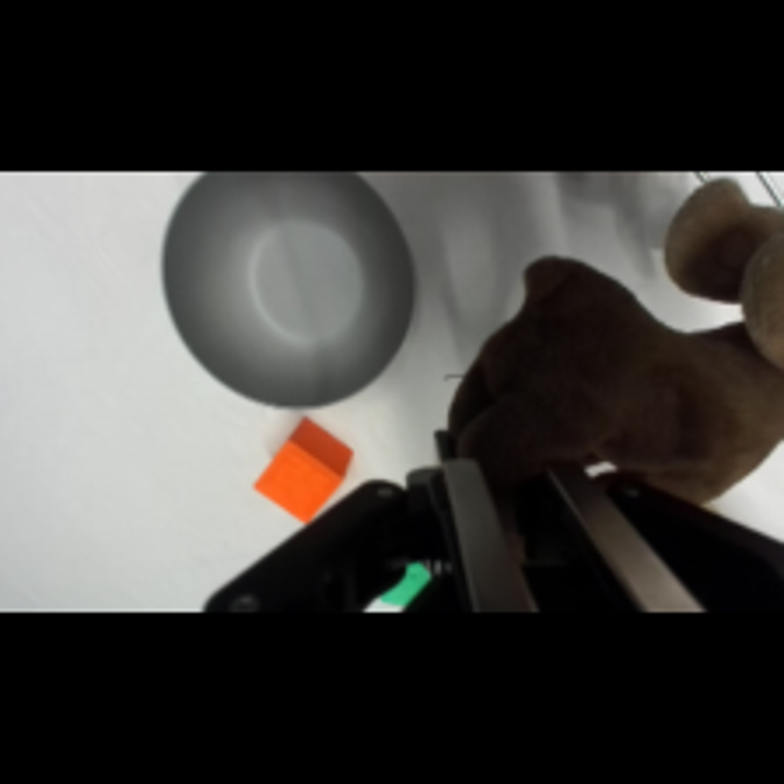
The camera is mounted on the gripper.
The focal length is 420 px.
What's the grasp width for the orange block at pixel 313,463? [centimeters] 5 centimeters.
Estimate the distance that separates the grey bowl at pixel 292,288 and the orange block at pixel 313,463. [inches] 6 inches.
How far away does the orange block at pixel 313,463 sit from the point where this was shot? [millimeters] 340 millimeters.
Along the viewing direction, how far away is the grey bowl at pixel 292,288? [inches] 14 inches.
